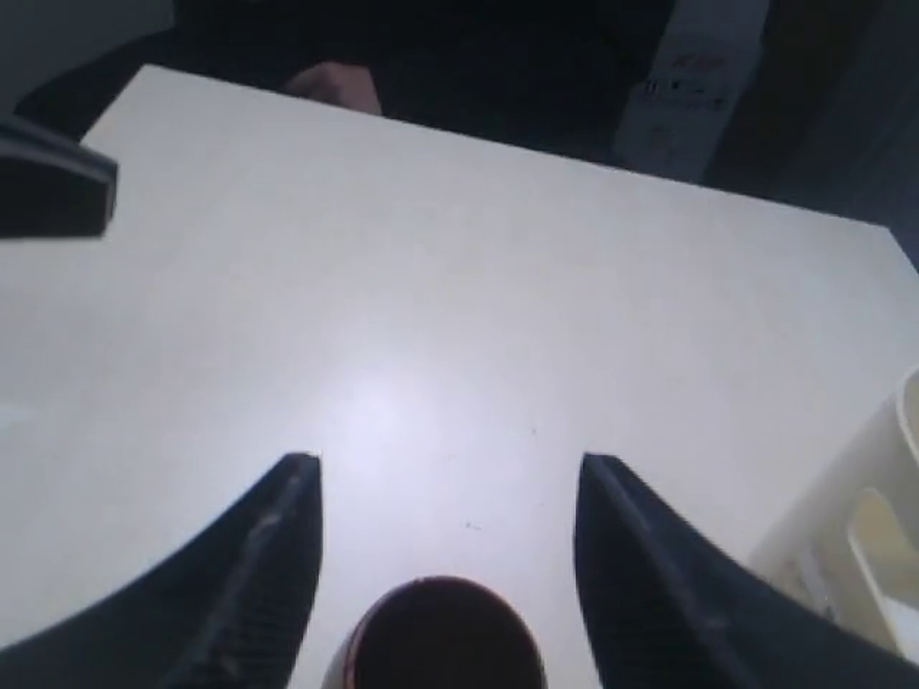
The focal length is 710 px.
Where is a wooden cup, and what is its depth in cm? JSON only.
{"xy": [444, 640], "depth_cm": 26.9}
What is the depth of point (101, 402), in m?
0.36
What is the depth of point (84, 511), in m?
0.32
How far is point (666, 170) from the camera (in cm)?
161.2
